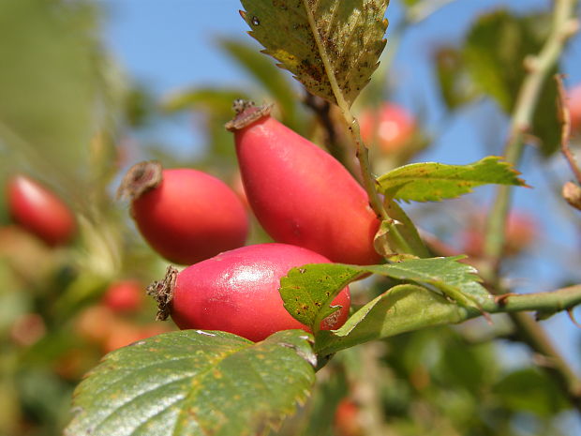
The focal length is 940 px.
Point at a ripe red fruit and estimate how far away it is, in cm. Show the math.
Location: (241, 293)
Opposite edges: (155, 296), (348, 289)
Size in pixels = sqrt((348 - 155)^2 + (296 - 289)^2) = 193 px
Actual size ≈ 2.2 cm
Depth = focal length * actual size / size in pixels = 940 * 2.2 / 193 = 10.7 cm
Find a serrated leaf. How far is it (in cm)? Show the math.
Location: (334, 278)
Opposite edges: (279, 291), (478, 278)
Size in pixels = sqrt((478 - 279)^2 + (291 - 278)^2) = 199 px
Actual size ≈ 2.2 cm
Depth = focal length * actual size / size in pixels = 940 * 2.2 / 199 = 10.4 cm
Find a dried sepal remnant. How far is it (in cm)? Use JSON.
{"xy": [163, 293], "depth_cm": 11.0}
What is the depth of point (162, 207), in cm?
12.3
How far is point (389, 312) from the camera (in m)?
0.11
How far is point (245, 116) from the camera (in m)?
0.12
